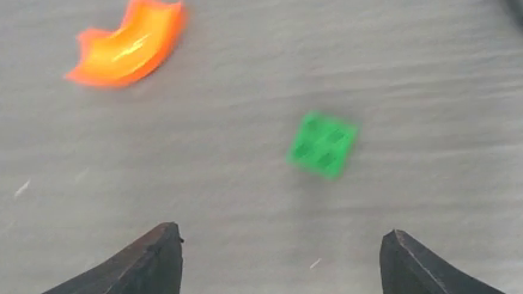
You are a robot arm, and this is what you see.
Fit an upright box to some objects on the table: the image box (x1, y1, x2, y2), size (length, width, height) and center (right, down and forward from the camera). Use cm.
green toy block: [288, 111, 358, 178], [3.6, 3.5, 1.9], [3.8, -0.1, 32.0] cm

